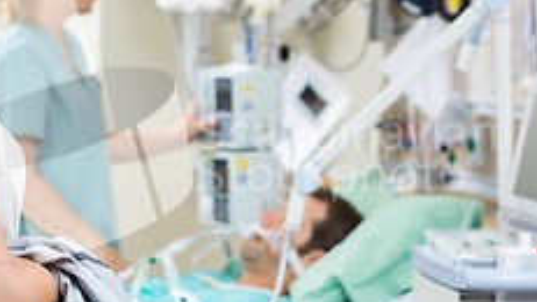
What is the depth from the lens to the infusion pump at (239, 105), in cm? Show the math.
Edge pixels: (239, 63), (239, 148)
True size across the line of sight ≈ 18.6 cm
Apparent size = 148 − 63 = 85 px
Focal length ≈ 1360 px
Depth = focal length × true size ÷ apparent size = 1360 × 18.6 ÷ 85 = 297.6 cm
